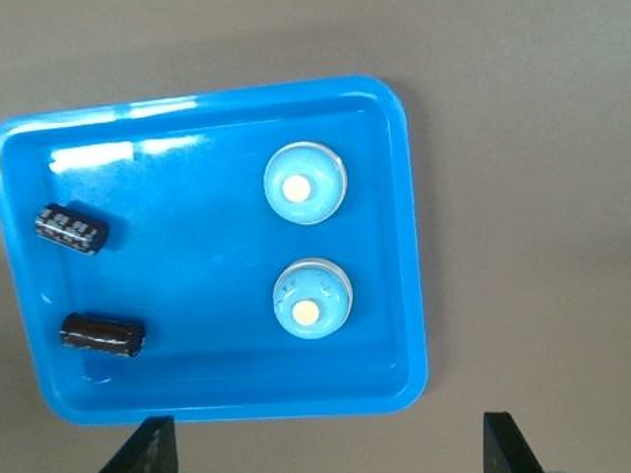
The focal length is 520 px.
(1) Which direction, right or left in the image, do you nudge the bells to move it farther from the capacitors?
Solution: right
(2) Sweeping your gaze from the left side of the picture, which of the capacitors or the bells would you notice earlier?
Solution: the capacitors
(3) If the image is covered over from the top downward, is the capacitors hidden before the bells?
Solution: no
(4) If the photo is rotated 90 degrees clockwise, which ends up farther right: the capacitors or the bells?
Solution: the bells
